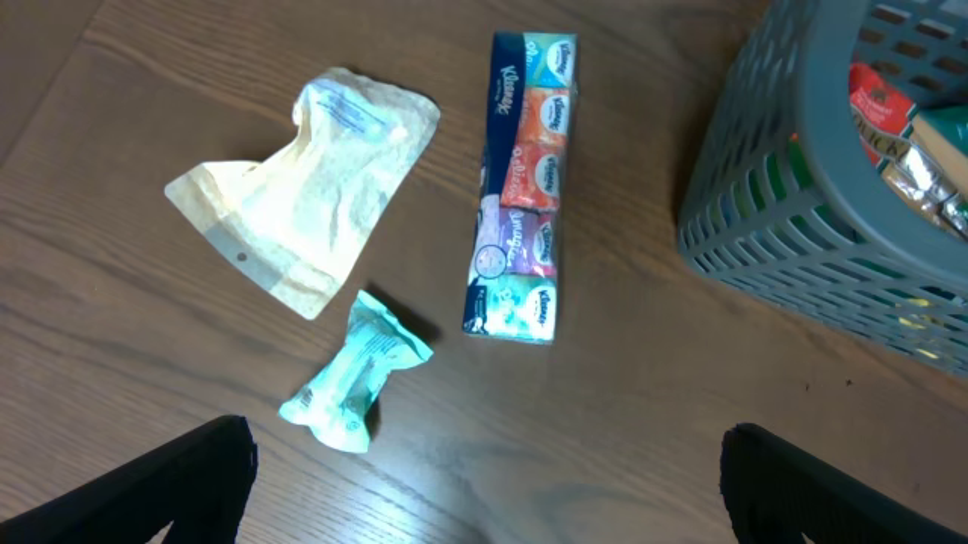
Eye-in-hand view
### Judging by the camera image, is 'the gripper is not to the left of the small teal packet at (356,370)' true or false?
true

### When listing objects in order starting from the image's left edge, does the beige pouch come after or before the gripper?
before

